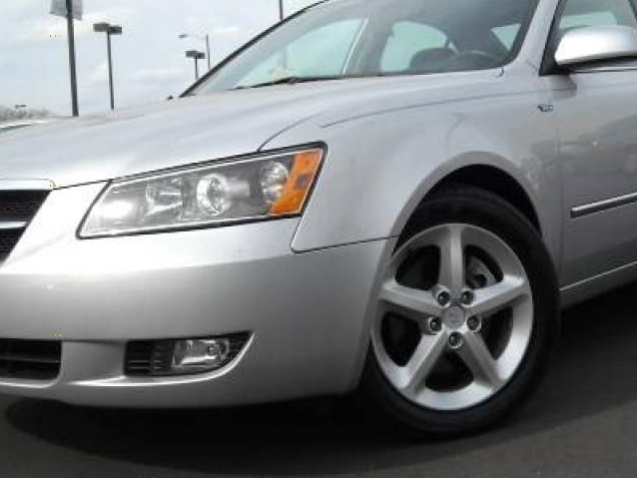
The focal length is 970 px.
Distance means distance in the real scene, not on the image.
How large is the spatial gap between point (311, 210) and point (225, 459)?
81 centimetres

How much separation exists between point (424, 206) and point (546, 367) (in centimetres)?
68

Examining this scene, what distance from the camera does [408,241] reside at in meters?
2.70

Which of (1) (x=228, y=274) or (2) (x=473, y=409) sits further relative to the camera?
(2) (x=473, y=409)

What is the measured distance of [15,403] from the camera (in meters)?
3.50

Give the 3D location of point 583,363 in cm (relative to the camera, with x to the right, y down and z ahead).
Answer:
(100, 47, 364)

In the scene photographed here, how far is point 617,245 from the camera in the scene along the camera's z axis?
11.9 feet

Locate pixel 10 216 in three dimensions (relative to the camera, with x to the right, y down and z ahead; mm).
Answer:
(-821, -62, 2640)

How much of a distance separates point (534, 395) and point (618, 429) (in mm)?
391

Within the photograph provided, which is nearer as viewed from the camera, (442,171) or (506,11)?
(442,171)

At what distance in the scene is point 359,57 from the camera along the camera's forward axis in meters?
3.71

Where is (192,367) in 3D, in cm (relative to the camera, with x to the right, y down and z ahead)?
(-32, 32, 248)

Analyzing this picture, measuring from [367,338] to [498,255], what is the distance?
622 mm

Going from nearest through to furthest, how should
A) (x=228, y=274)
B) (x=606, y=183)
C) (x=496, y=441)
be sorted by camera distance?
(x=228, y=274)
(x=496, y=441)
(x=606, y=183)

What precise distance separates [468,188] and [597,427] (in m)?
0.81

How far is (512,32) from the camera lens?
342 centimetres

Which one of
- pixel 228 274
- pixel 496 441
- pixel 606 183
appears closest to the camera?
pixel 228 274

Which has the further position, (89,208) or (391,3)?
(391,3)

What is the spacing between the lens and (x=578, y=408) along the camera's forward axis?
308 centimetres

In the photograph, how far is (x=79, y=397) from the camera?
2.53 metres

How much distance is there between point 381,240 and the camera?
2566mm

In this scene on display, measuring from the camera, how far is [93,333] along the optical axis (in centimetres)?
244

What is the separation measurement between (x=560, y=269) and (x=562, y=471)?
955 millimetres
